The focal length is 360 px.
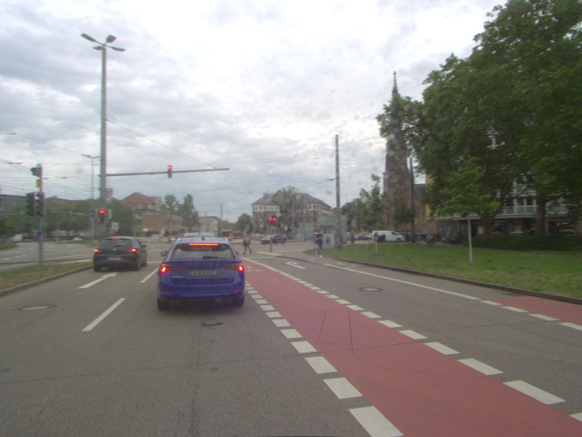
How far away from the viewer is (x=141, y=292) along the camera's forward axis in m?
9.32

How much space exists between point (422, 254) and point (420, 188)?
19959mm

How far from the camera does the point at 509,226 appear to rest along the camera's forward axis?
4798 centimetres

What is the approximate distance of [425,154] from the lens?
3098cm

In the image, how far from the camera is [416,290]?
9.74 m

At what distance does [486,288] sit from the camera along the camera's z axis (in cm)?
1035

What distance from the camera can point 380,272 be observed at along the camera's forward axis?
567 inches

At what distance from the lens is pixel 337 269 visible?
53.2ft

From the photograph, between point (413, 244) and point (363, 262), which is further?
point (413, 244)

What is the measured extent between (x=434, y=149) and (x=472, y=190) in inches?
575

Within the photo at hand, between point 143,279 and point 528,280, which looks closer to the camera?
point 528,280

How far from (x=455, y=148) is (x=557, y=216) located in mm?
27539

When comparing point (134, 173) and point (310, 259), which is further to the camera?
point (134, 173)

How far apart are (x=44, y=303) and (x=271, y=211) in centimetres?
2598

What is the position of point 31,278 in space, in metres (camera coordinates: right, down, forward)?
(-8.14, 1.83, 11.40)

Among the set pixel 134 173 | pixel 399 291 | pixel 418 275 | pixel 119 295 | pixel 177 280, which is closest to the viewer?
pixel 177 280

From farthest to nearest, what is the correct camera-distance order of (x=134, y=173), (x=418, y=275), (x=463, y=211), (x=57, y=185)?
(x=134, y=173) > (x=57, y=185) > (x=463, y=211) > (x=418, y=275)

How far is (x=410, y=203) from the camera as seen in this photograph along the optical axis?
45628mm

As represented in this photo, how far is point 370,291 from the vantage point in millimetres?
9573

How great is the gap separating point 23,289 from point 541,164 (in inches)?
1013

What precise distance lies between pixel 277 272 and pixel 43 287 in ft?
25.2

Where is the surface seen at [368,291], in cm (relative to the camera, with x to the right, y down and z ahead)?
(210, 189, 953)

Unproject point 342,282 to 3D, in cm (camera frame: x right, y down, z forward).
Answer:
(164, 197, 1127)
